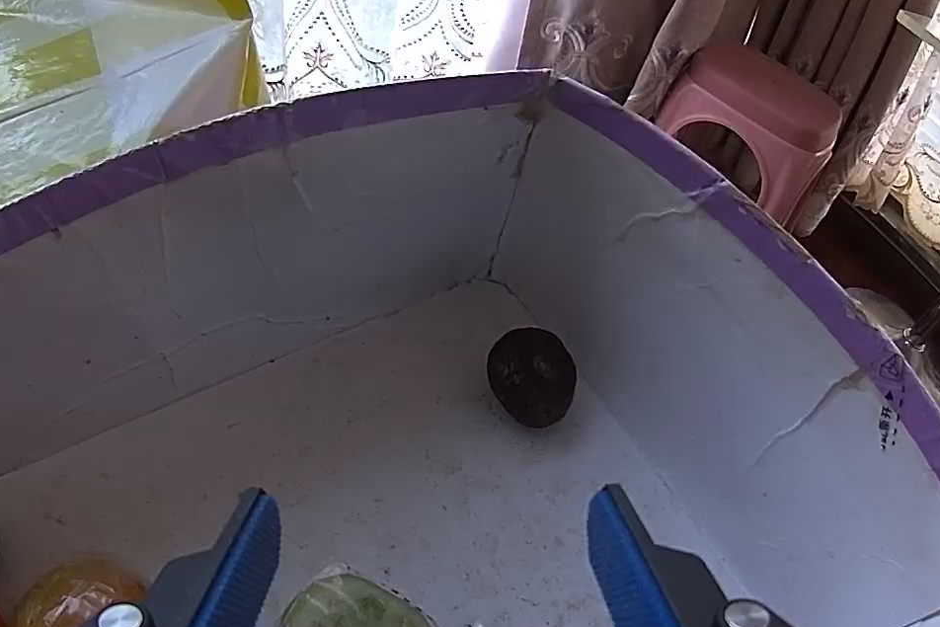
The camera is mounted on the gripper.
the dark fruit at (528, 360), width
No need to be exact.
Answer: about 4 centimetres
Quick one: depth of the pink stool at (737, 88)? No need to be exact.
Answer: about 81 centimetres
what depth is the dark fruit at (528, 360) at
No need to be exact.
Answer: about 24 centimetres
